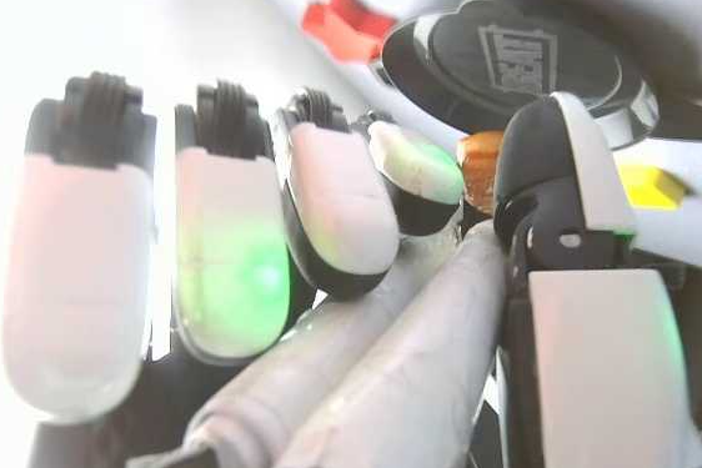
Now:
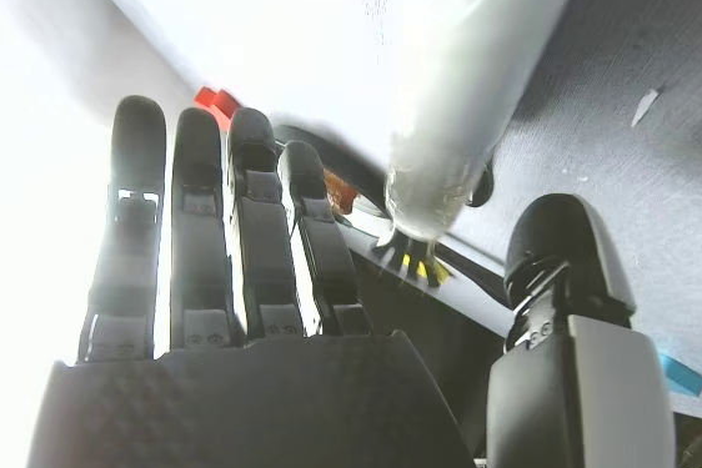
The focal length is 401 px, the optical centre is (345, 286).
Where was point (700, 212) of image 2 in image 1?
out of view
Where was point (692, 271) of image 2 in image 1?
out of view
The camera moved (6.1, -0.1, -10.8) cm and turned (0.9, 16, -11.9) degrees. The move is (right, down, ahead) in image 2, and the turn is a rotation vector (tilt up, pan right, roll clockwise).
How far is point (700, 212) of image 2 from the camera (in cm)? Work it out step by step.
Match in image 1: out of view, so can't triangulate
Depth by eye: about 13.7 cm
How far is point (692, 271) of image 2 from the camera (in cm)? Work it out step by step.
Match in image 1: out of view, so can't triangulate
Depth by eye: about 17.2 cm
